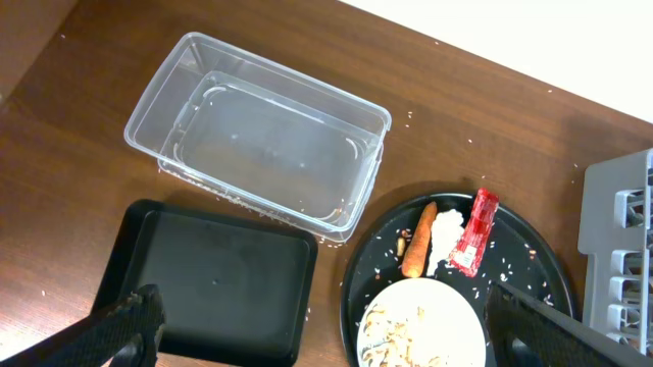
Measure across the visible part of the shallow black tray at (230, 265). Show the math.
Actual size: about 27.5 cm
Edges: (107, 266), (306, 306)
Apparent size = sqrt((306 - 107)^2 + (306 - 266)^2) = 203 px
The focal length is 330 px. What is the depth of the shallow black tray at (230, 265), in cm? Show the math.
Depth = focal length * actual size / apparent size = 330 * 27.5 / 203 = 44.7 cm
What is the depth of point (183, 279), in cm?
46.8
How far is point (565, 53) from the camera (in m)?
0.566
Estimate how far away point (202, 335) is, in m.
0.452
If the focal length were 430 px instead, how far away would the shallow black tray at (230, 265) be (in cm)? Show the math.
Depth = focal length * actual size / apparent size = 430 * 27.5 / 203 = 58.3 cm
